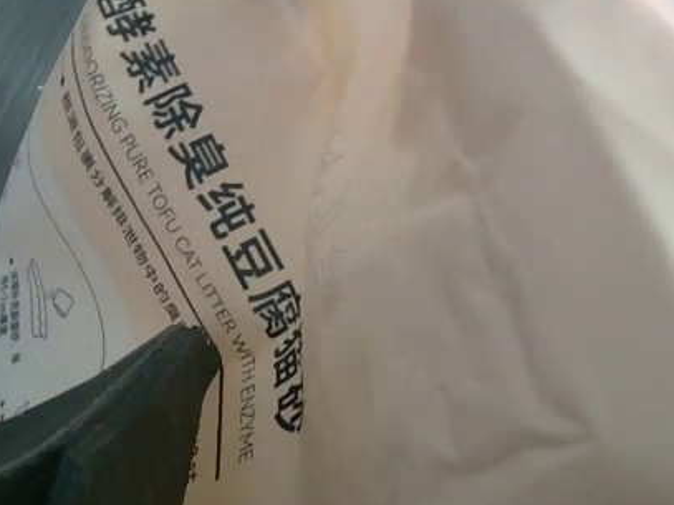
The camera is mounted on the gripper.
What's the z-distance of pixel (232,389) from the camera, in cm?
Approximately 13.2 cm.
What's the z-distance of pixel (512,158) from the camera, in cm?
Approximately 7.3 cm.
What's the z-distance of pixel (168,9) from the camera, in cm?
Approximately 14.6 cm.
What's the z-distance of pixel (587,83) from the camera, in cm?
Approximately 6.7 cm.
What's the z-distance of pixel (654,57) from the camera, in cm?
Approximately 6.8 cm.
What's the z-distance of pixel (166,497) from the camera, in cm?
Approximately 12.2 cm.
